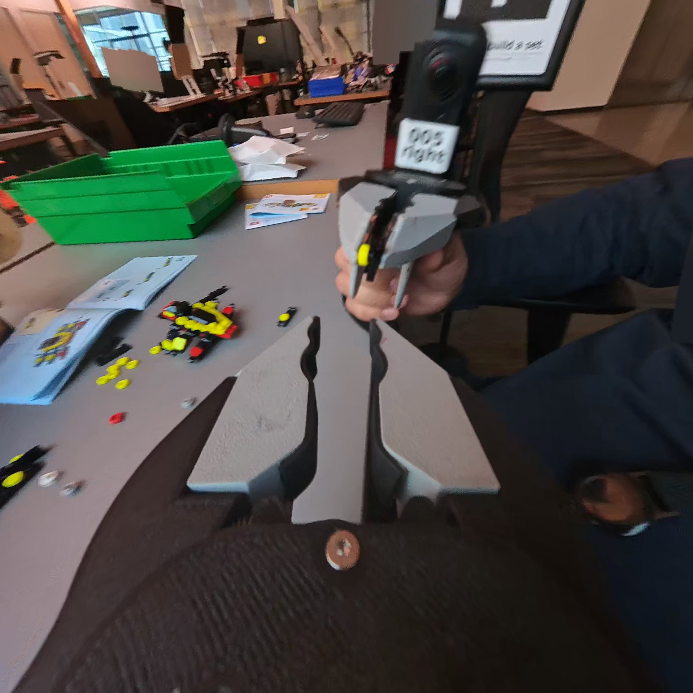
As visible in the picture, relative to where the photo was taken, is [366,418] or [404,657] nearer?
[404,657]

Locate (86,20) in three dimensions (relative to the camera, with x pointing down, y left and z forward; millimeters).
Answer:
(-5313, 4227, 4732)

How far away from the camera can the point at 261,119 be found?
1.293 meters

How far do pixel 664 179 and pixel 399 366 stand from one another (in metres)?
0.383

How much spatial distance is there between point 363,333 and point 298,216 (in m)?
0.324

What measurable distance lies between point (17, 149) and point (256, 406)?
96.76 inches

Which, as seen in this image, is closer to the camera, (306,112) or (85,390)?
(85,390)

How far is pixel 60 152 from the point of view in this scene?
362.4 cm

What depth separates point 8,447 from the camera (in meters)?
0.217

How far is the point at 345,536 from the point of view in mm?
52

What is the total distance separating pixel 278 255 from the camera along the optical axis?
1.330 ft

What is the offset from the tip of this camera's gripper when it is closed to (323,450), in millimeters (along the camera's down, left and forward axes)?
(84, 15, 39)

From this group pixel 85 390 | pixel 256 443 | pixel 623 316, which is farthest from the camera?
pixel 623 316

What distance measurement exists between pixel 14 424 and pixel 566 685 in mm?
353

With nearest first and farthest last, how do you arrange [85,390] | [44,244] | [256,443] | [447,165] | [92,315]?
[256,443]
[447,165]
[85,390]
[92,315]
[44,244]

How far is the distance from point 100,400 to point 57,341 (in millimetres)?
99

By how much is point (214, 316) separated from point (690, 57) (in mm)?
6425

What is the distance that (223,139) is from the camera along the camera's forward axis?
30.69 inches

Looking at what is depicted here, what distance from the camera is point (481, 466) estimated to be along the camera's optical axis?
2.66 inches

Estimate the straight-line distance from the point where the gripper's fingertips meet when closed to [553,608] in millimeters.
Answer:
125

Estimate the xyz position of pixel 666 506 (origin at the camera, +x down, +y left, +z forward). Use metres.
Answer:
(0.072, -0.143, 0.130)

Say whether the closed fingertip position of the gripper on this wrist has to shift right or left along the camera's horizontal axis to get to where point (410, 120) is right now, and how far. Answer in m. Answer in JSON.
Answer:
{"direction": "right", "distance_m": 0.045}

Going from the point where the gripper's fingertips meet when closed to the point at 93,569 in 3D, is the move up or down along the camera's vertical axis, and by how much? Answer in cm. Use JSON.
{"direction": "down", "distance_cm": 5.4}

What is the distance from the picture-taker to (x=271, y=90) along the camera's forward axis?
454.1 cm

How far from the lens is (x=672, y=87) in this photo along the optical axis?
3744 millimetres

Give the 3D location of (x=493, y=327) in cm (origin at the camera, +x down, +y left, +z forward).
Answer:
(-8.3, -66.0, 130.5)

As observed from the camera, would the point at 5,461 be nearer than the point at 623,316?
Yes
